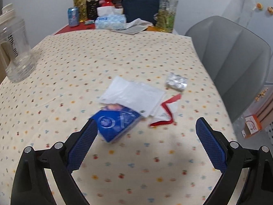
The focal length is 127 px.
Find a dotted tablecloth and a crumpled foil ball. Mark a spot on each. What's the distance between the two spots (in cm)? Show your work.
Dotted tablecloth: pixel (64, 80), depth: about 25.9 cm
Crumpled foil ball: pixel (176, 81), depth: about 26.3 cm
Difference across the image: about 26.1 cm
Depth difference = 26.3 - 25.9 = 0.4 cm
Straight-line distance = sqrt(difference across the image^2 + depth difference^2) = sqrt(26.1^2 + 0.4^2) = 26.1 cm
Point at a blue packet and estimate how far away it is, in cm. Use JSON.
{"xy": [116, 124], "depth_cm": 17.8}
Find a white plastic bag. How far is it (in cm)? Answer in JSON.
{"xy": [134, 95], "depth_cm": 21.4}
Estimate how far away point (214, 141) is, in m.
0.07
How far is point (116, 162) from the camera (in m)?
0.15
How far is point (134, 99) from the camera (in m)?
0.21
